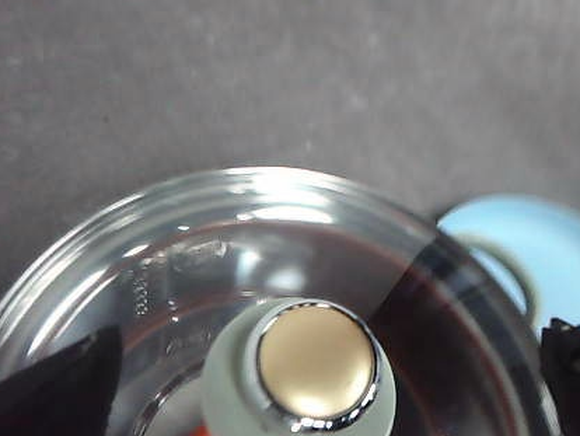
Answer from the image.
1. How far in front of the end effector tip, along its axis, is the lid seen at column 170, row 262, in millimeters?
154 millimeters
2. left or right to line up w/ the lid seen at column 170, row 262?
Left
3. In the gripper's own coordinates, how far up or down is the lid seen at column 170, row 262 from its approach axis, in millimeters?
Down: 53 millimeters
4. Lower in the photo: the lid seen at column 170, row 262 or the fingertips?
The fingertips
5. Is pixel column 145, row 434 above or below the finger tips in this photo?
Below
